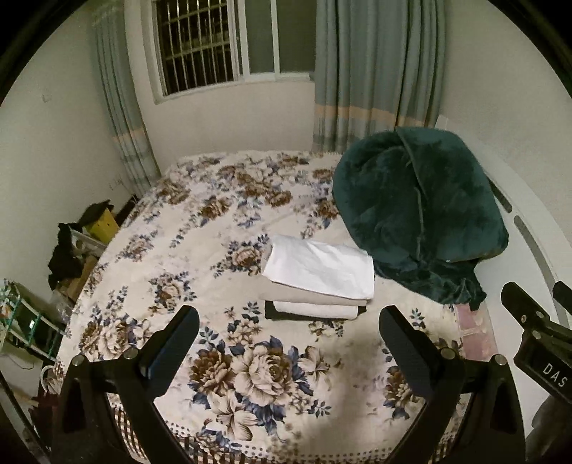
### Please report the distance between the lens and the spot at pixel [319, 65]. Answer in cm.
103.9

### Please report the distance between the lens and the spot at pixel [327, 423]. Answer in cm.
41.4

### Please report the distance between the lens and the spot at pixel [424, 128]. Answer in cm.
78.5

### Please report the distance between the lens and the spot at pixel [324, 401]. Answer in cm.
46.3

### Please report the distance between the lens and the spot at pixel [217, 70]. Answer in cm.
119.9

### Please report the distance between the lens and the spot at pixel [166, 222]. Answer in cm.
92.9

